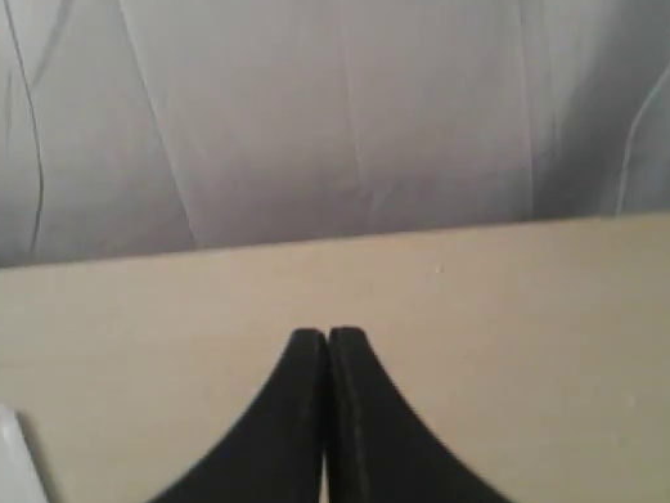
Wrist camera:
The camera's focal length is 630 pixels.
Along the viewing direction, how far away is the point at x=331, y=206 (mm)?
Approx. 890 mm
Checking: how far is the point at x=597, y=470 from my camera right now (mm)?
Approx. 480 mm
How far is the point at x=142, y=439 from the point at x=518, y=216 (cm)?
Approx. 57.1 cm
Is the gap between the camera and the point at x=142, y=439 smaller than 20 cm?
No
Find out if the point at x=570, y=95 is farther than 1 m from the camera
No
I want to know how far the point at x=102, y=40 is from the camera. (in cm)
Approx. 76.5 cm
